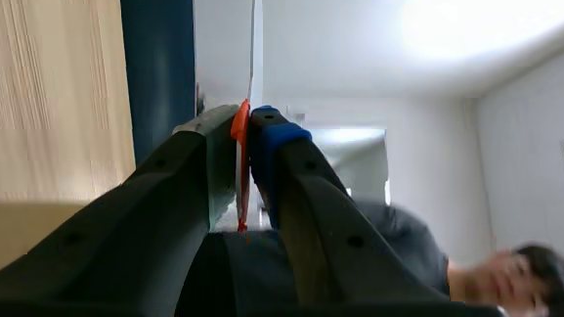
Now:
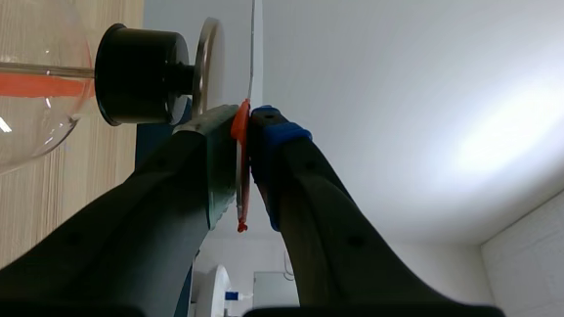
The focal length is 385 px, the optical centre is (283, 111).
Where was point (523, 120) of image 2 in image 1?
out of view
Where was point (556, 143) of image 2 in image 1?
out of view
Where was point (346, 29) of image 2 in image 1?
out of view
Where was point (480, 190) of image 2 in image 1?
[483, 50]
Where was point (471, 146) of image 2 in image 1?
[481, 3]
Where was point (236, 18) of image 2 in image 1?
out of view
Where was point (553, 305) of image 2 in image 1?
[535, 155]
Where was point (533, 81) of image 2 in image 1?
out of view
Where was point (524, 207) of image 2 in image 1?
[524, 67]
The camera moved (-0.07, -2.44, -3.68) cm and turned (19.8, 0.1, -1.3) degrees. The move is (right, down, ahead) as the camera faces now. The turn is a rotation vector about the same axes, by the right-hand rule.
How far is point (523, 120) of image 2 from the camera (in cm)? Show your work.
Match in image 1: out of view, so can't triangulate
Depth ≈ 149.3 cm
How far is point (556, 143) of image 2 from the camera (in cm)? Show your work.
Match in image 1: out of view, so can't triangulate
Depth ≈ 161.5 cm
